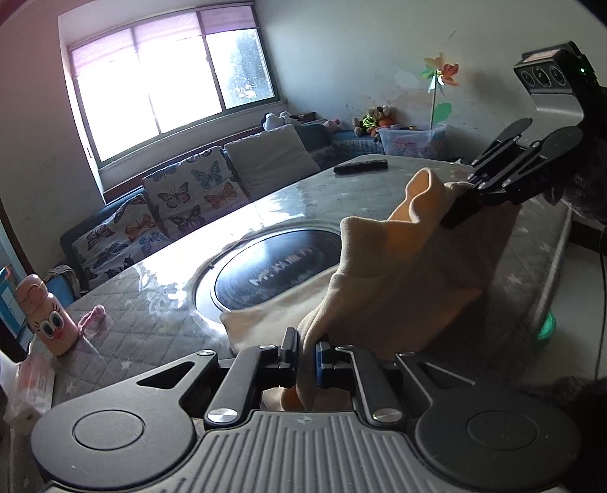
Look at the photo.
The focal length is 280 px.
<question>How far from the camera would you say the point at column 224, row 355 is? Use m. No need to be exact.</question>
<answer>0.30 meters</answer>
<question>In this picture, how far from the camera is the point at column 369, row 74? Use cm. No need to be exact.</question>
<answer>182 centimeters</answer>
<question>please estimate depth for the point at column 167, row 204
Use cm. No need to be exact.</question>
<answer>167 centimeters</answer>
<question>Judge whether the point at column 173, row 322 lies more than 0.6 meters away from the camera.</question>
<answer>No</answer>
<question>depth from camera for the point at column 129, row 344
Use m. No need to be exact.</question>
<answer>0.35 meters</answer>
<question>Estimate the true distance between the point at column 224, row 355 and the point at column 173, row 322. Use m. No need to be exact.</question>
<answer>0.12 meters</answer>
